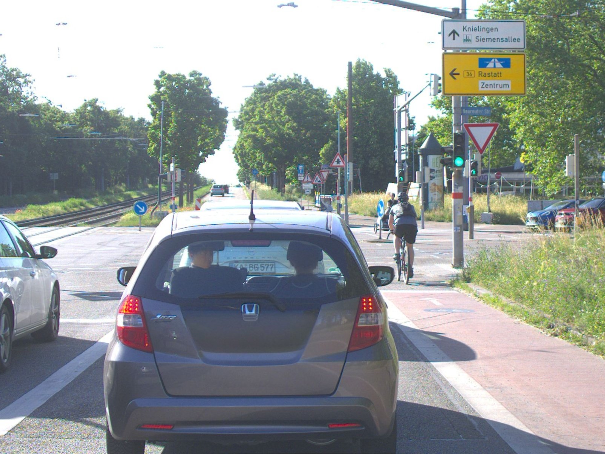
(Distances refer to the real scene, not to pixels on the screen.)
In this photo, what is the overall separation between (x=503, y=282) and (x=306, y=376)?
14.7m

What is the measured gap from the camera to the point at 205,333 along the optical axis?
690cm

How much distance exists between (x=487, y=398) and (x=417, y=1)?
19.9 metres

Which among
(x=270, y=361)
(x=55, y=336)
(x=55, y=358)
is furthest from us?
(x=55, y=336)

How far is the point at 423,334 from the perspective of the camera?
1548cm

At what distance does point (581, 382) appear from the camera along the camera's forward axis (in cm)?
1154

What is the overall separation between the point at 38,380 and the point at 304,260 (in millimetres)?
3969

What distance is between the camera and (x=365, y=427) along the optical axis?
688cm

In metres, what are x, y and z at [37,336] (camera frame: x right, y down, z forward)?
(-2.65, 1.09, 12.98)

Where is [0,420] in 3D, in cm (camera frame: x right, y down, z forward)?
(-212, 135, 912)

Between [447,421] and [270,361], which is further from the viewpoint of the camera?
[447,421]

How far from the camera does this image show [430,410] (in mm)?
9802

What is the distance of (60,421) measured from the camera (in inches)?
362

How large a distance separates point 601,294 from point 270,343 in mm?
9636

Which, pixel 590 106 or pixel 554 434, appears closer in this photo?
pixel 554 434

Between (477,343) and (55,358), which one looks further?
(477,343)

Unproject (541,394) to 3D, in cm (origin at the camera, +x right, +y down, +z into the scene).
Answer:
(198, 138, 1072)

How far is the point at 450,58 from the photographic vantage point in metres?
29.3

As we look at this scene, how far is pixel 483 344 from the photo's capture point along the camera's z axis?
574 inches

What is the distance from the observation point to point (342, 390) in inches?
270

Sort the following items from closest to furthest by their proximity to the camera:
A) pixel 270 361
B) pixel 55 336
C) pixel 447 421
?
pixel 270 361
pixel 447 421
pixel 55 336

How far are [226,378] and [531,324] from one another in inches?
415

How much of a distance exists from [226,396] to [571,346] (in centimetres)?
827
